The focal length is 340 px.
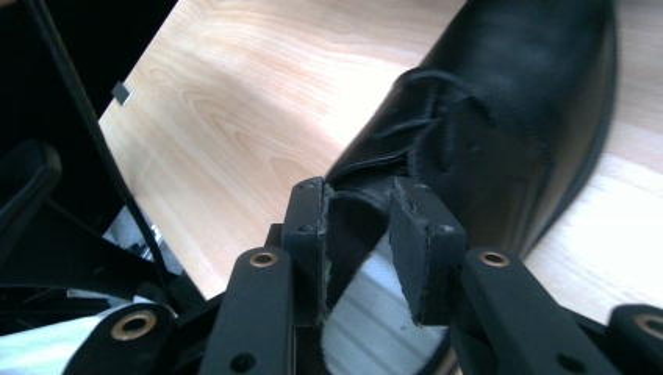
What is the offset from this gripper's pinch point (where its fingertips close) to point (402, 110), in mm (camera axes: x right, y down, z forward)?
(19, -37, 21)

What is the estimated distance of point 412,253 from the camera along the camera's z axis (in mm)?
82

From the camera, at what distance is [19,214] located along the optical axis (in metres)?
0.311

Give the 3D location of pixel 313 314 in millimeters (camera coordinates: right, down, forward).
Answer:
(-4, 29, 78)

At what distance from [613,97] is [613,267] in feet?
0.302

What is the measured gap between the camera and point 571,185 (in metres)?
0.177

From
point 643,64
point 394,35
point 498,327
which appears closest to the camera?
point 498,327

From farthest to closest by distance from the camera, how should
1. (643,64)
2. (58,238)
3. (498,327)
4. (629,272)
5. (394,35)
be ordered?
(58,238) → (394,35) → (643,64) → (629,272) → (498,327)

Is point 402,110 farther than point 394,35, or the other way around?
point 394,35

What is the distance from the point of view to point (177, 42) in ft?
1.433

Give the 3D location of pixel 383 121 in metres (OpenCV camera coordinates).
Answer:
(0.021, -0.026, 0.135)

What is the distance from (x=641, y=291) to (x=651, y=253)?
0.061 feet

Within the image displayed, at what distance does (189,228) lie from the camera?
31.9 cm

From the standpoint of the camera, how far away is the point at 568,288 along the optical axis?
0.562ft

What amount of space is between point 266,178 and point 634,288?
0.802ft

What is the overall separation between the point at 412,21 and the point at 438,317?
10.01 inches

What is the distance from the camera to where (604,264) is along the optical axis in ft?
0.549

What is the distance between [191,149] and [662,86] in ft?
1.200

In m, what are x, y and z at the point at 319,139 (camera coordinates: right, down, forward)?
(-0.009, -0.039, 0.277)

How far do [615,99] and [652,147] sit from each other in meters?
0.033

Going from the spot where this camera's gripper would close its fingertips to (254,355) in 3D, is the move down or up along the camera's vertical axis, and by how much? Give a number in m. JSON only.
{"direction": "down", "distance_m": 0.017}

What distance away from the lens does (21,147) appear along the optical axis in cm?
34.3

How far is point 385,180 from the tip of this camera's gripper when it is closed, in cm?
1.3

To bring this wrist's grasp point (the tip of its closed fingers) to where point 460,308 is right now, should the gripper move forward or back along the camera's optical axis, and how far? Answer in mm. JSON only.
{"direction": "back", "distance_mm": 43}

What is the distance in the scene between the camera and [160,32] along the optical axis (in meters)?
0.469

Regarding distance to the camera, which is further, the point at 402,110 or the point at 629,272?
the point at 629,272

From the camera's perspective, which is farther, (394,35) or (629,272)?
(394,35)
